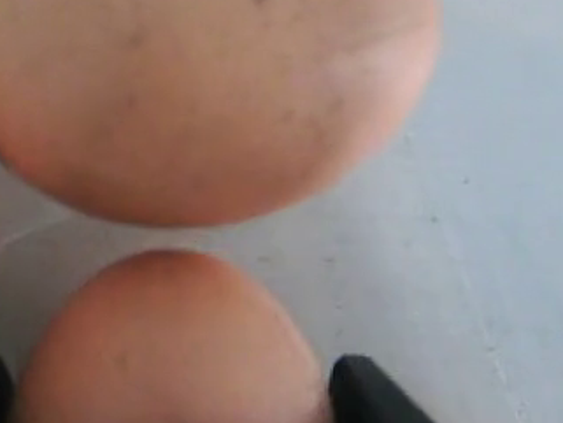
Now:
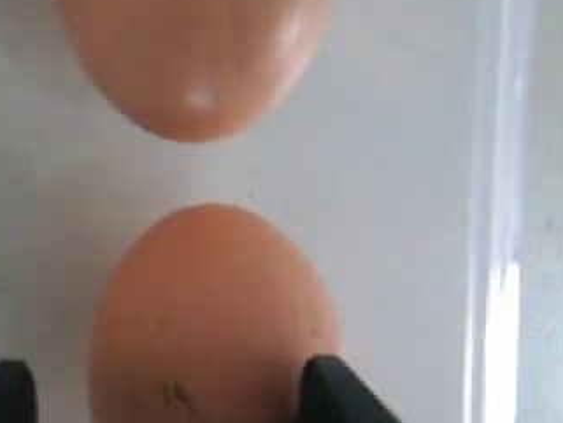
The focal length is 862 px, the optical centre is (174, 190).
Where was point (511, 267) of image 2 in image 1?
out of view
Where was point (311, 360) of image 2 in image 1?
on the gripper
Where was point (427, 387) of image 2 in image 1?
out of view
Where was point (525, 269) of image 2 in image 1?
out of view
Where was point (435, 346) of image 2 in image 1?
out of view
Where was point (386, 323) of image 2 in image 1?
out of view
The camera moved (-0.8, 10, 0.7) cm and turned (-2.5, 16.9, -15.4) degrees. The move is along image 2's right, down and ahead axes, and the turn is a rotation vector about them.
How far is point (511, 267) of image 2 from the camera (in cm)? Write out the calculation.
Match in image 1: out of view, so can't triangulate
Depth by eye: about 20.4 cm
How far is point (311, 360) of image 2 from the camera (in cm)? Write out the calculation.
Match in image 1: it moves with the camera, so can't triangulate
Depth by eye: about 11.6 cm
